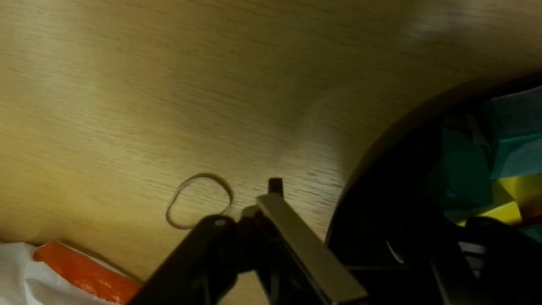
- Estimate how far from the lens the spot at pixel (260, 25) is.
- I'd say 17 cm.
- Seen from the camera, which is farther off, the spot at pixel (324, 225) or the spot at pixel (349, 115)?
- That's the spot at pixel (324, 225).
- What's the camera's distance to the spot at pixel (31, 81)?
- Close to 21 cm.
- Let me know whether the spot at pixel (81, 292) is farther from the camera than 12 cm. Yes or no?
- yes
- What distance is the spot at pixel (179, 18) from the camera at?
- Somewhere near 17 cm.
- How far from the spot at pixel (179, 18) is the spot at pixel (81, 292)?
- Roughly 23 cm.
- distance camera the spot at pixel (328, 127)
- I'd say 18 cm.
